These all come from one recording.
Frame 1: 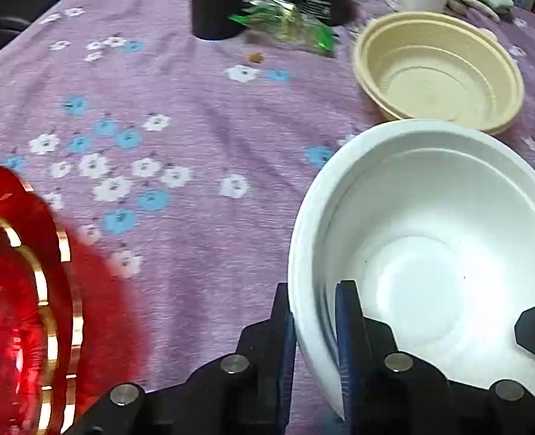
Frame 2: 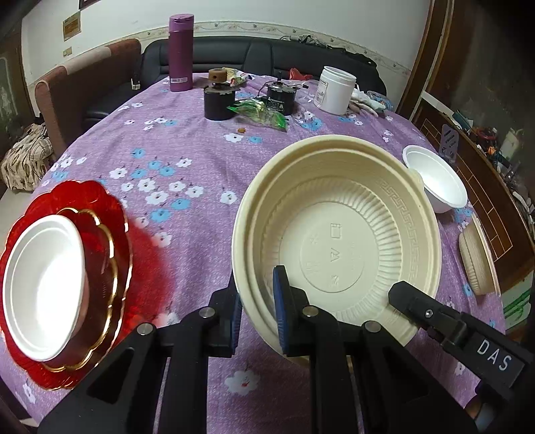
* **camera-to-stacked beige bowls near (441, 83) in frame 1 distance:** 11.5 in.
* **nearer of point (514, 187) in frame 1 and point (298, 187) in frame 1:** Point (514, 187) in frame 1.
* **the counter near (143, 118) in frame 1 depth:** 10.5 in.
